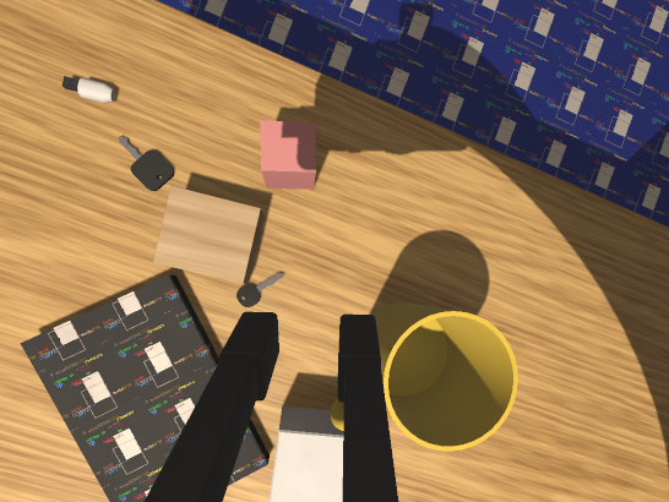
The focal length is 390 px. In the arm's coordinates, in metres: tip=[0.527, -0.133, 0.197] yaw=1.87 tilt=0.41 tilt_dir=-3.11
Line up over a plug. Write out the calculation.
Plug: pixel (90, 89)
Going straight down, the gripper lands at: (302, 301)
Offset right in the image ~ -0.165 m
Offset up in the image ~ 0.160 m
Image right, in the arm's axes = (cos(yaw), sin(yaw)) = (cos(1.87), sin(1.87)) = (-0.295, 0.956)
Image up, in the arm's axes = (-sin(yaw), cos(yaw)) = (-0.956, -0.295)
Move = offset right * image right + offset up * image up = -0.165 * (-0.295, 0.956) + 0.160 * (-0.956, -0.295) = (-0.104, -0.205) m
New position = tip + move = (0.527, -0.133) + (-0.104, -0.205) = (0.423, -0.338) m
Length of the move = sqrt((-0.104)**2 + (-0.205)**2) = 0.230 m
Lined up to begin with (within 0.02 m)? 0.230 >= 0.02, so no
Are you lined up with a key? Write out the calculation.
Key: pixel (254, 292)
Going straight down, the gripper lands at: (302, 301)
Offset right in the image ~ -0.040 m
Offset up in the image ~ 0.007 m
Image right, in the arm's axes = (cos(yaw), sin(yaw)) = (cos(1.87), sin(1.87)) = (-0.295, 0.956)
Image up, in the arm's axes = (-sin(yaw), cos(yaw)) = (-0.956, -0.295)
Move = offset right * image right + offset up * image up = -0.040 * (-0.295, 0.956) + 0.007 * (-0.956, -0.295) = (0.005, -0.040) m
New position = tip + move = (0.527, -0.133) + (0.005, -0.040) = (0.532, -0.173) m
Length of the move = sqrt(0.005**2 + (-0.040)**2) = 0.040 m
Lined up (within 0.02 m)? 0.040 >= 0.02, so no
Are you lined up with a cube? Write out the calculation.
Cube: pixel (308, 462)
Going straight down, the gripper lands at: (302, 301)
Offset right in the image ~ 0.006 m
Offset up in the image ~ -0.115 m
Image right, in the arm's axes = (cos(yaw), sin(yaw)) = (cos(1.87), sin(1.87)) = (-0.295, 0.956)
Image up, in the arm's axes = (-sin(yaw), cos(yaw)) = (-0.956, -0.295)
Move = offset right * image right + offset up * image up = 0.006 * (-0.295, 0.956) + (-0.115) * (-0.956, -0.295) = (0.108, 0.040) m
New position = tip + move = (0.527, -0.133) + (0.108, 0.040) = (0.635, -0.093) m
Length of the move = sqrt(0.108**2 + 0.040**2) = 0.115 m
Lined up (within 0.02 m)? 0.115 >= 0.02, so no
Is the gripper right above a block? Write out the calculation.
Block: pixel (208, 235)
Going straight down, the gripper lands at: (302, 301)
Offset right in the image ~ -0.072 m
Offset up in the image ~ 0.049 m
Image right, in the arm's axes = (cos(yaw), sin(yaw)) = (cos(1.87), sin(1.87)) = (-0.295, 0.956)
Image up, in the arm's axes = (-sin(yaw), cos(yaw)) = (-0.956, -0.295)
Move = offset right * image right + offset up * image up = -0.072 * (-0.295, 0.956) + 0.049 * (-0.956, -0.295) = (-0.026, -0.083) m
New position = tip + move = (0.527, -0.133) + (-0.026, -0.083) = (0.501, -0.216) m
Length of the move = sqrt((-0.026)**2 + (-0.083)**2) = 0.087 m
Lined up (within 0.02 m)? 0.087 >= 0.02, so no
